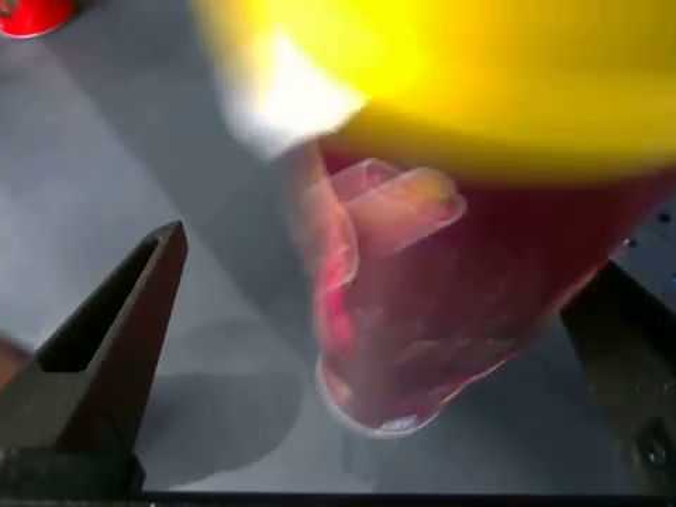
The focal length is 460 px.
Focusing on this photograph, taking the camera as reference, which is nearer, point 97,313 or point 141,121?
point 97,313

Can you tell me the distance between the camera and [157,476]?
200 millimetres

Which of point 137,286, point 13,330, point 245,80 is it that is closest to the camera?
point 137,286

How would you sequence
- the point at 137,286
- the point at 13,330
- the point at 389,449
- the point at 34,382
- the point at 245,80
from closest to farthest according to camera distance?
the point at 34,382, the point at 137,286, the point at 389,449, the point at 13,330, the point at 245,80

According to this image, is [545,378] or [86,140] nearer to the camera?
[545,378]

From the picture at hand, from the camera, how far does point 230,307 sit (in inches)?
9.60

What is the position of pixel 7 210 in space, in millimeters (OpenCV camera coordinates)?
(-205, -27, 280)

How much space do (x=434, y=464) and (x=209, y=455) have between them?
0.100m

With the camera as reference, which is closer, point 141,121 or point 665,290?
point 665,290

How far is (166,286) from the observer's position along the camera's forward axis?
0.333 feet

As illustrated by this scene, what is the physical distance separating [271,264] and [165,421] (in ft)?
0.312

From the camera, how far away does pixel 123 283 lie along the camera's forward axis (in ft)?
0.300

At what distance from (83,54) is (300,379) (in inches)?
12.31

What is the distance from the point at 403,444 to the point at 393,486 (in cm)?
1.8

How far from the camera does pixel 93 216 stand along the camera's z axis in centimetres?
27.7

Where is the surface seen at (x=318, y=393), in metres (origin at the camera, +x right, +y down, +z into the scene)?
(-0.009, 0.067, 0.218)

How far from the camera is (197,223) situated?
0.893ft

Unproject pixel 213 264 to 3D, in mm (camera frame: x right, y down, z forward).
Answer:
(-70, 6, 258)

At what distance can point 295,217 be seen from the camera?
0.890 ft

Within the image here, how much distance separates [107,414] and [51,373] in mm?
11

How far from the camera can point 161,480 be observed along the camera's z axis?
199 millimetres

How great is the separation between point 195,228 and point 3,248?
0.114 meters

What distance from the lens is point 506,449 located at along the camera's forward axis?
20.7cm
